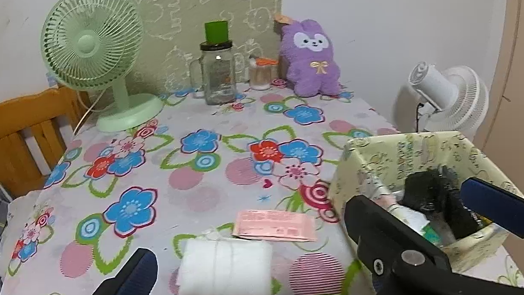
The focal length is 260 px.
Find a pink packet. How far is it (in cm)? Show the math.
Pixel: (254, 224)
Opposite edges: (235, 223), (314, 227)
Size in pixels = sqrt((314 - 235)^2 + (227 - 223)^2) = 79 px
Real size: about 9.3 cm
Depth = focal length * real size / size in pixels = 260 * 9.3 / 79 = 30.6 cm
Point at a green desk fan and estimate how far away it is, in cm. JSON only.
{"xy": [92, 32], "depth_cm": 32.8}
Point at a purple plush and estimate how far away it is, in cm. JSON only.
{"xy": [313, 72], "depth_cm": 57.0}
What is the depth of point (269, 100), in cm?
58.3
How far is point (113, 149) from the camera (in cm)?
44.5
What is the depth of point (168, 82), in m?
0.643
